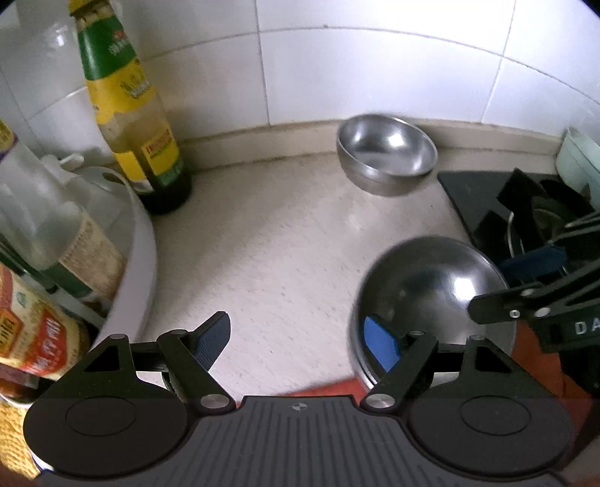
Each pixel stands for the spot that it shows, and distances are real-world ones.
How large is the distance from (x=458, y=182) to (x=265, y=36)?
0.955 feet

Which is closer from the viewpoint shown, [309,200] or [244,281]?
[244,281]

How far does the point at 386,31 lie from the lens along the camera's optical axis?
0.228 metres

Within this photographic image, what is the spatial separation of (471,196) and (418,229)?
10.3cm

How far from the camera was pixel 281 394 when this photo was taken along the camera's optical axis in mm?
202

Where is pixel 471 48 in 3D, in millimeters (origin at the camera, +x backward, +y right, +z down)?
(-234, 222, -258)

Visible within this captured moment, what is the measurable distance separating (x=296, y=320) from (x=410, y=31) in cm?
33.5

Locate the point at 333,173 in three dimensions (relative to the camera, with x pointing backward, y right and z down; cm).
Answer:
(-33.2, 4.3, -9.4)

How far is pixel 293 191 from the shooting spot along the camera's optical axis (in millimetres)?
318

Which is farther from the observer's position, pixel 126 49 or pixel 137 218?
pixel 137 218

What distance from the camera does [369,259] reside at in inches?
10.49

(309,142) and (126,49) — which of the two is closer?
(126,49)

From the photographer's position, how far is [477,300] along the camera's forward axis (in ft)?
0.443

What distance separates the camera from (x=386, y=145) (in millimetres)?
309

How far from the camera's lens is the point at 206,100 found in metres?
0.278

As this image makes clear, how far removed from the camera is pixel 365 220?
0.957ft

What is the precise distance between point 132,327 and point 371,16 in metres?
0.386
